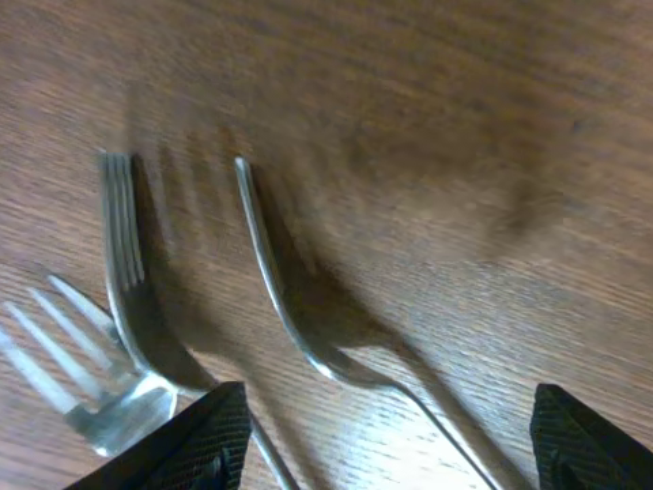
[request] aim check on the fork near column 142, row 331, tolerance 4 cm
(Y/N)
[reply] N
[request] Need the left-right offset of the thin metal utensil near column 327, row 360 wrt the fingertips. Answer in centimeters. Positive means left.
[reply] +1.7
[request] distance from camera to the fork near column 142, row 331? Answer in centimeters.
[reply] 12.9
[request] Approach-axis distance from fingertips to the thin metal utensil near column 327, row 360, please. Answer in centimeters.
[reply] 3.3
